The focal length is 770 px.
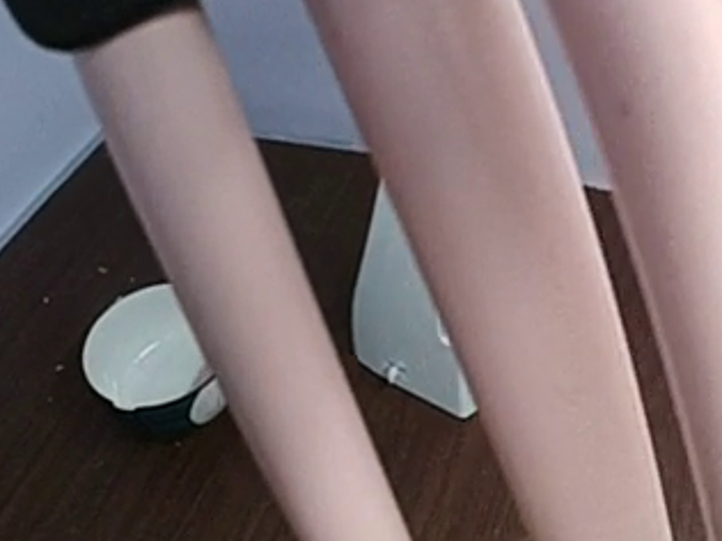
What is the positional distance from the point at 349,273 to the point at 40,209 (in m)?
0.349

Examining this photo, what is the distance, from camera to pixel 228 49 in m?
0.813

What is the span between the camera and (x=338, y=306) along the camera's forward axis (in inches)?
24.10

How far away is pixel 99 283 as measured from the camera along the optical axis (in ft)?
2.174

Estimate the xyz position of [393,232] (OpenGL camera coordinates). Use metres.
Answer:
(0.020, 0.023, -0.472)

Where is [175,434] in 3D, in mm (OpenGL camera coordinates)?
(-130, -116, -525)

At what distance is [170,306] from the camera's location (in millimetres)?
564

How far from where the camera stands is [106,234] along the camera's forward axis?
70.9 cm

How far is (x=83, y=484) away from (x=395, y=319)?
250mm

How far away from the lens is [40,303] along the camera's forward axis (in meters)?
0.651

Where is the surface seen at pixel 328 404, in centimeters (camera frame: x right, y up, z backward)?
(-0.3, -1.5, -8.3)

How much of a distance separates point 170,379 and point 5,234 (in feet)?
0.993

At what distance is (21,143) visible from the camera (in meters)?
0.745

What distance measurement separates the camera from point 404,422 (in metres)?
0.526

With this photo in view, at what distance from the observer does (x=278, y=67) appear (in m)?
0.807
